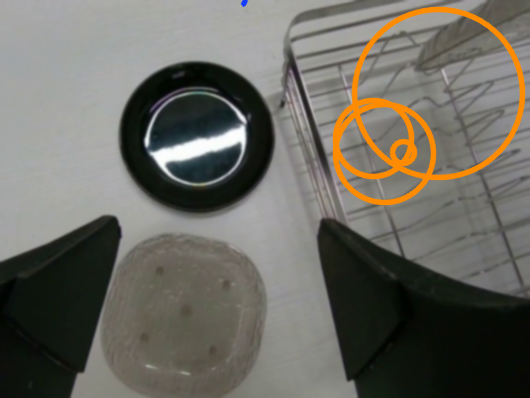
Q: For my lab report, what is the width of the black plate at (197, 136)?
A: 0.150 m
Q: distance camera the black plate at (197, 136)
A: 0.360 m
